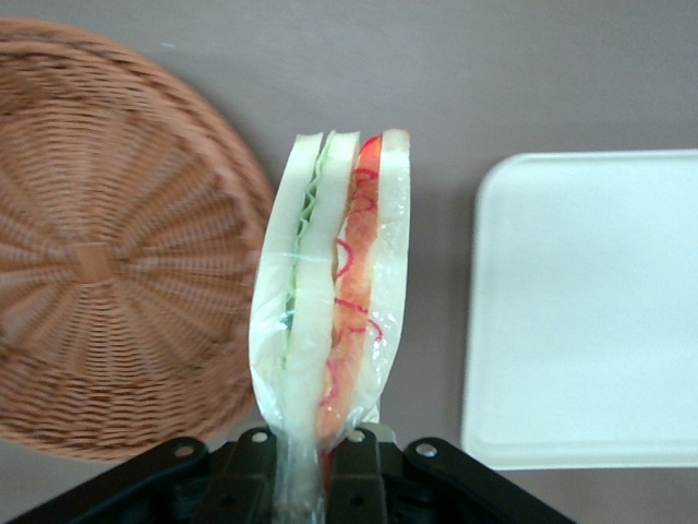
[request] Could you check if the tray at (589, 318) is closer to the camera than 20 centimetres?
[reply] No
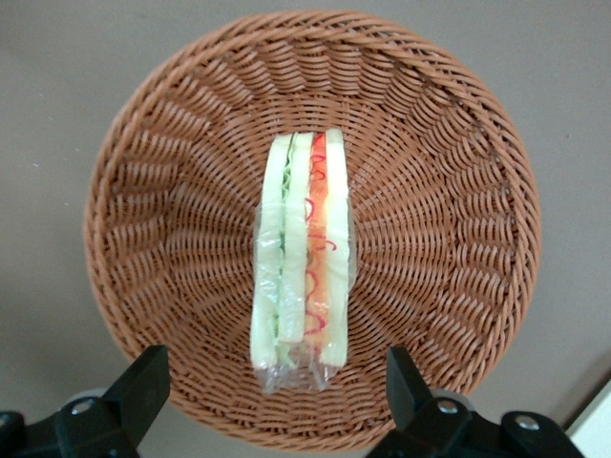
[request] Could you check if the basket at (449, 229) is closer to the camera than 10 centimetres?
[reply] No
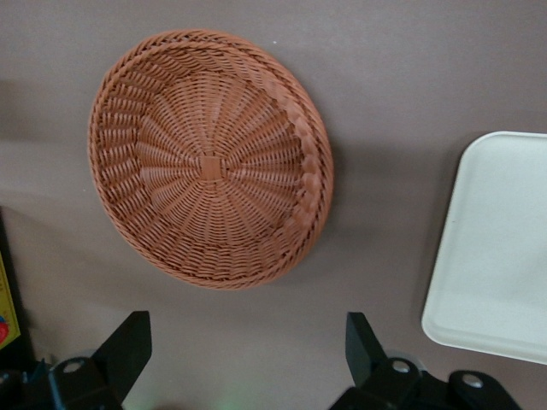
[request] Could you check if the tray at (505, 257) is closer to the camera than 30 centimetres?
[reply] No
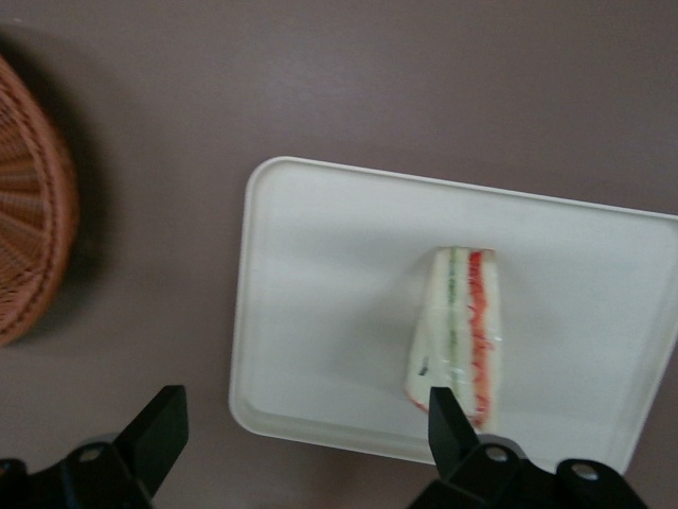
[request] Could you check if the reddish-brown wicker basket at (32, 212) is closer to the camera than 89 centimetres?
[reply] Yes
